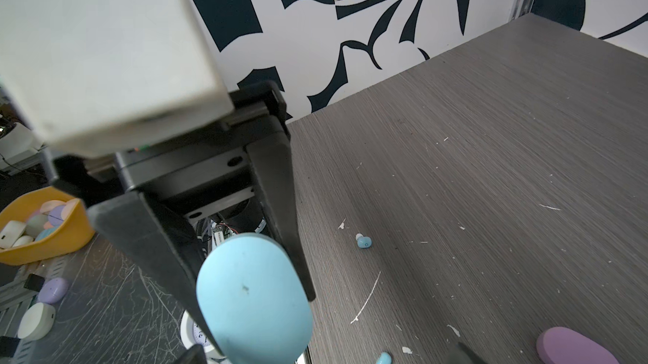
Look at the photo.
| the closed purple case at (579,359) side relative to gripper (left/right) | right |
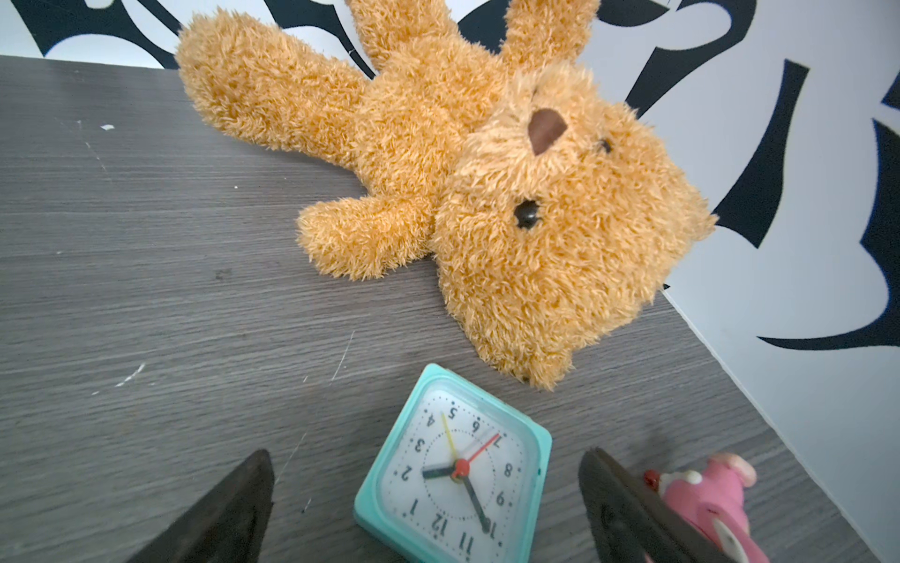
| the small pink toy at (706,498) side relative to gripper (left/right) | right |
